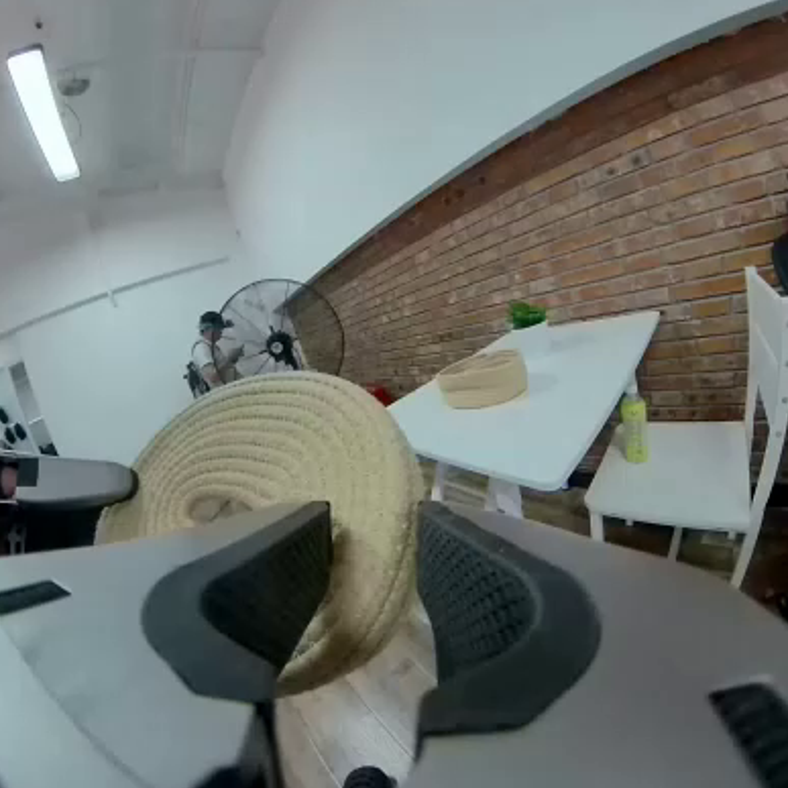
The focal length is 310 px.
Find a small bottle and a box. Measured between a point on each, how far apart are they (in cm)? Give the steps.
Small bottle: at (634, 426), depth ~ 62.6 cm
Box: at (481, 379), depth ~ 64.4 cm
Difference across the image ~ 44.4 cm
Depth difference = 64.4 - 62.6 = 1.8 cm
Total distance = sqrt(difference across the image**2 + depth difference**2) = sqrt(44.4**2 + 1.8**2) = 44.4 cm
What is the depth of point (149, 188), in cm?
265.0
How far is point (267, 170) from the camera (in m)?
2.120
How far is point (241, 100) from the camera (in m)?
2.024
